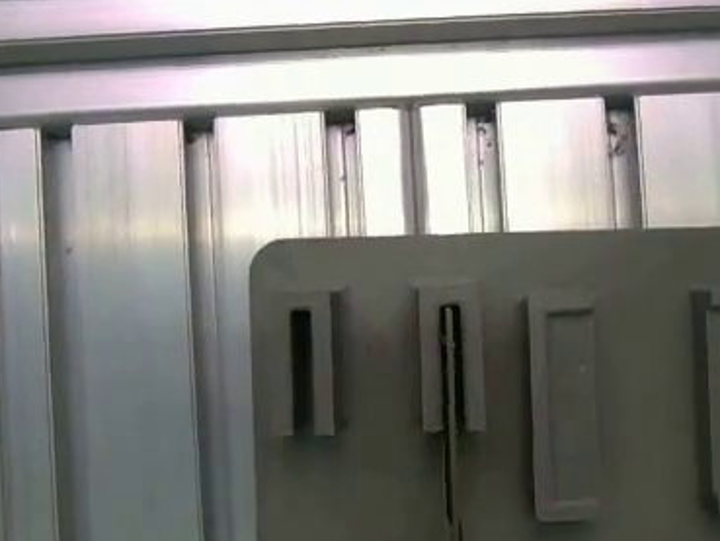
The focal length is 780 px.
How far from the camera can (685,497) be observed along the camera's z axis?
201mm

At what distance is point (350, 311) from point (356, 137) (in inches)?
2.00

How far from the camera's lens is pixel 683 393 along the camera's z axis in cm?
20.3

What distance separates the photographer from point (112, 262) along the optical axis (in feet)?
0.73

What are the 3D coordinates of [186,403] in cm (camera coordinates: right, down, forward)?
(-4.8, 3.7, 21.7)

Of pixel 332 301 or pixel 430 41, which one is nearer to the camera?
pixel 332 301

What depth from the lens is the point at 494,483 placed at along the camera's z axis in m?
0.20

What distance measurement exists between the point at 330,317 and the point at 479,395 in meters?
0.04

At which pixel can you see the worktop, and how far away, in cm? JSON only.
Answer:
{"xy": [34, 397], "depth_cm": 22.0}

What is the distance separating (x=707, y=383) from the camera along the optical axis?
0.20m

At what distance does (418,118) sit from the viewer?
0.725ft

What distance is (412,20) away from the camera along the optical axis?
0.723ft

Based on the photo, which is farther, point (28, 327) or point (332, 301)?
point (28, 327)

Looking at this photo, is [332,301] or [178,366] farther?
[178,366]

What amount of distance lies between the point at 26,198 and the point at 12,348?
0.04m

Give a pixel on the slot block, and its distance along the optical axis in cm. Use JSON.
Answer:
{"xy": [473, 389], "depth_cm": 18.5}

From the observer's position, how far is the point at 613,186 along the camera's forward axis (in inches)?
8.51

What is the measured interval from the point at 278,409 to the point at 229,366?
3.6 centimetres

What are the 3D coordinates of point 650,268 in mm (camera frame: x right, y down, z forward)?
(79, -1, 206)
